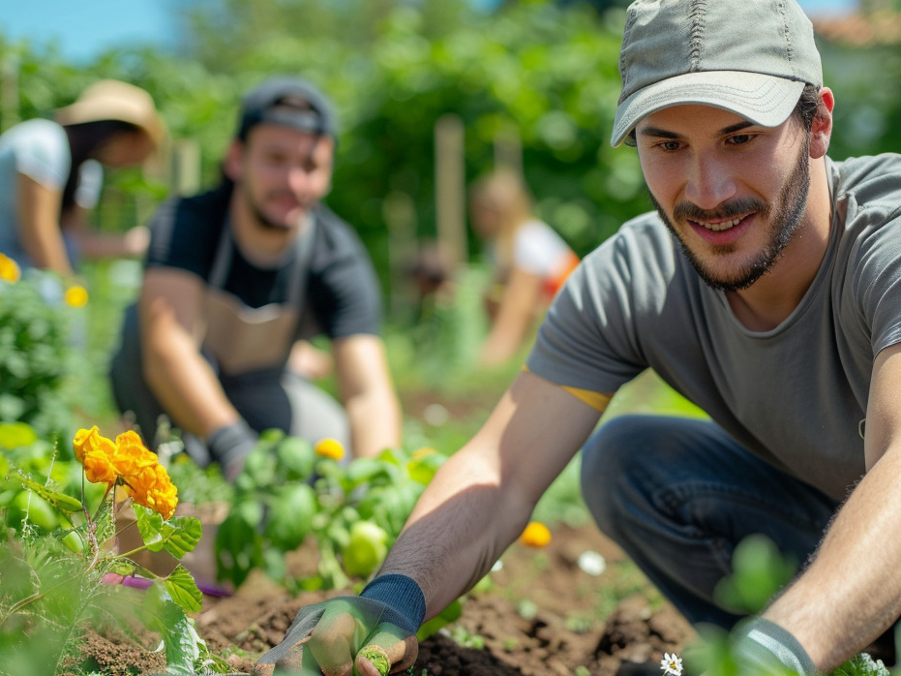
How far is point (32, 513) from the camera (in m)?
1.863
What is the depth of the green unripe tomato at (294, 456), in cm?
228.5
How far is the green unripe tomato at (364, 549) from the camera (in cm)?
210.4
